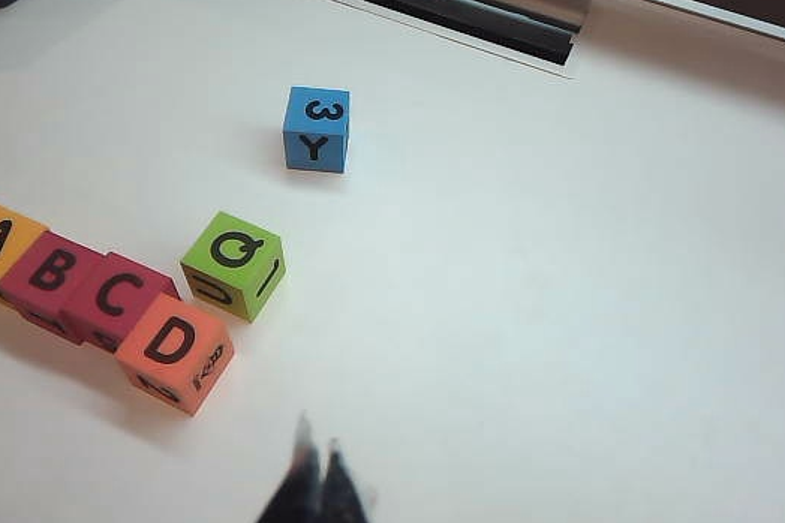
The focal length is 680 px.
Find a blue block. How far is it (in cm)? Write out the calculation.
Pixel: (316, 129)
Opposite edges: (313, 170), (320, 87)
Size in the image = sqrt((320 - 313)^2 + (170 - 87)^2) = 83 px
Actual size: about 7.0 cm
Depth = focal length * actual size / size in the image = 680 * 7.0 / 83 = 57.3 cm
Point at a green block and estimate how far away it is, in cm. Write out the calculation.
Pixel: (232, 265)
Opposite edges: (193, 244), (277, 286)
Size in the image = sqrt((277 - 193)^2 + (286 - 244)^2) = 94 px
Actual size: about 6.9 cm
Depth = focal length * actual size / size in the image = 680 * 6.9 / 94 = 49.9 cm
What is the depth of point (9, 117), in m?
0.61
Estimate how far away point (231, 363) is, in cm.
48.4
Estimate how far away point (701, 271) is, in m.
0.55
